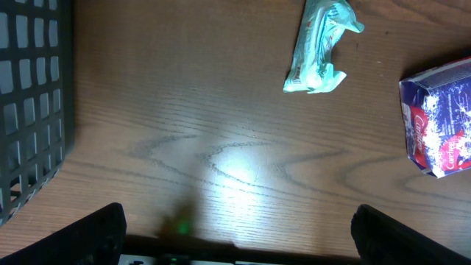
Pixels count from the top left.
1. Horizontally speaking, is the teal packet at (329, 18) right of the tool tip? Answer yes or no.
Yes.
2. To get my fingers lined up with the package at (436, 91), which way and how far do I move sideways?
Right: 22.6 cm.
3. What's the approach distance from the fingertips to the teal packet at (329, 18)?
Around 20.4 cm.
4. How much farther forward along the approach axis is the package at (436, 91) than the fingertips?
Around 19.2 cm.
